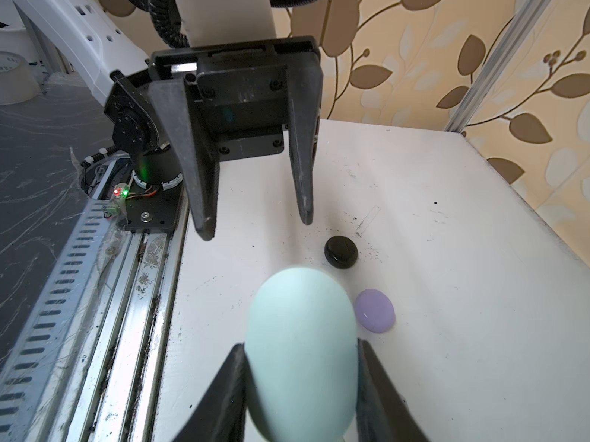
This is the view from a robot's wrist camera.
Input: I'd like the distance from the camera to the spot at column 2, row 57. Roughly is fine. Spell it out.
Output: Four hundred forty-four millimetres
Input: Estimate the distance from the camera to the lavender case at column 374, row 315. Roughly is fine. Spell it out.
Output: Three hundred six millimetres
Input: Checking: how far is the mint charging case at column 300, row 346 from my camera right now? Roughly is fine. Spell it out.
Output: Eighty-five millimetres
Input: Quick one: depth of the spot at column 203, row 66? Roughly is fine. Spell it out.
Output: One hundred forty millimetres
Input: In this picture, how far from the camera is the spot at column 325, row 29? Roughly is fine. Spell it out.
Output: Five hundred forty-nine millimetres
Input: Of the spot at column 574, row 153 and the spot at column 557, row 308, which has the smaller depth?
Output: The spot at column 557, row 308
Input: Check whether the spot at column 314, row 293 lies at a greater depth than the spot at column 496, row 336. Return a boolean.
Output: False
